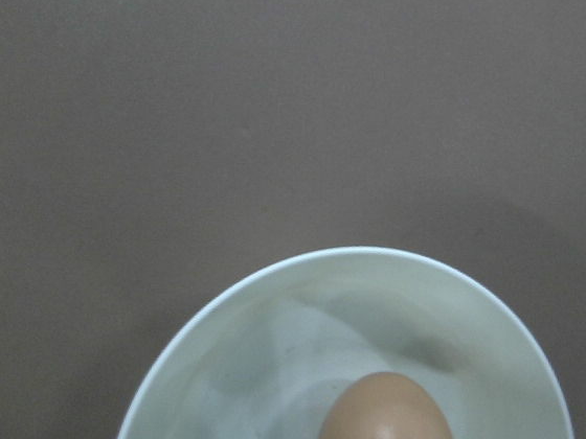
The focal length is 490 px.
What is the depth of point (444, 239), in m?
0.184
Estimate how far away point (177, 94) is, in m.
0.168
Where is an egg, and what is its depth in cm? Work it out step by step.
Location: (384, 416)
Edge pixels: (328, 413), (443, 413)
Size in pixels = 443 − 328 = 115 px
Actual size ≈ 3.5 cm
Depth = focal length × actual size / size in pixels = 490 × 3.5 / 115 = 14.9 cm
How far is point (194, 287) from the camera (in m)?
0.163
